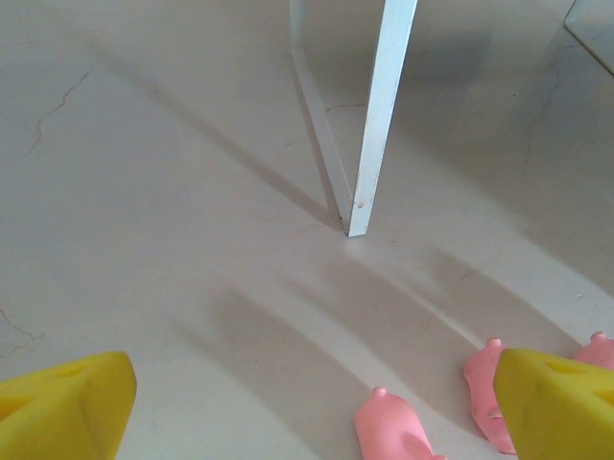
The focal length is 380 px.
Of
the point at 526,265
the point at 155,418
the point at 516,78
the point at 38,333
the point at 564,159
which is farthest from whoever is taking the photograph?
the point at 516,78

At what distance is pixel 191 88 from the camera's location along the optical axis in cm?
31.4

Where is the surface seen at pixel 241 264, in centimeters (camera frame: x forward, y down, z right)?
(22.7, 2.1, -4.0)

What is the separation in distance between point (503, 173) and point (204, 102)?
23.6cm

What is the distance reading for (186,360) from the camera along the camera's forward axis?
19.6 centimetres

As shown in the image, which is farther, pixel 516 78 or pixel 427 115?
pixel 516 78

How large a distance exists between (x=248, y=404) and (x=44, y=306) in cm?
12.9

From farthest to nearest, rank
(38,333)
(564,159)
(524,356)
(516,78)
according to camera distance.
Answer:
(516,78) > (564,159) > (38,333) > (524,356)

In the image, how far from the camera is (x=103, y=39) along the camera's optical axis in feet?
1.147

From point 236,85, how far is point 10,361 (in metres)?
0.246

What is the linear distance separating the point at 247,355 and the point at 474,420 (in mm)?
118

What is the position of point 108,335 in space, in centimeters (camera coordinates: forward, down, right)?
(20.2, 5.7, -10.7)

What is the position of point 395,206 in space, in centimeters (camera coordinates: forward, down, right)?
(25.3, -1.5, 5.9)

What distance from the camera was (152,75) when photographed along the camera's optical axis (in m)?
0.323

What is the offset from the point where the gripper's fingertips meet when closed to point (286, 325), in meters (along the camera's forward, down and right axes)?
(0.114, 0.018, -0.013)

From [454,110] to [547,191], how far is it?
9.6 cm

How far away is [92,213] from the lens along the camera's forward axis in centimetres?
24.4

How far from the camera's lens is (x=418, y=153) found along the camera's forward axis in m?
0.280

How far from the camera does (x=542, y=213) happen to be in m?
0.253

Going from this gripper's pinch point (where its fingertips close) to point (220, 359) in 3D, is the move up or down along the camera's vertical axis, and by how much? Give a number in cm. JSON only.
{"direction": "down", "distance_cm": 3.3}

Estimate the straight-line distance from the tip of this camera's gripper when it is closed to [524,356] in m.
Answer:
0.048

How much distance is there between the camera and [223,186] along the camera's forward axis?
0.259 metres

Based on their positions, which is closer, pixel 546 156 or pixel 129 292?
pixel 129 292

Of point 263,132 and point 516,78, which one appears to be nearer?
point 263,132

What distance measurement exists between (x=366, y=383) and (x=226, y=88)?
25.2 centimetres

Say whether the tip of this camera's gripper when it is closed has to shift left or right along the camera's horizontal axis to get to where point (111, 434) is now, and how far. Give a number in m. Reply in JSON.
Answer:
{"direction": "left", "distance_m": 0.047}

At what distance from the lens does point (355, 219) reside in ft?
0.723
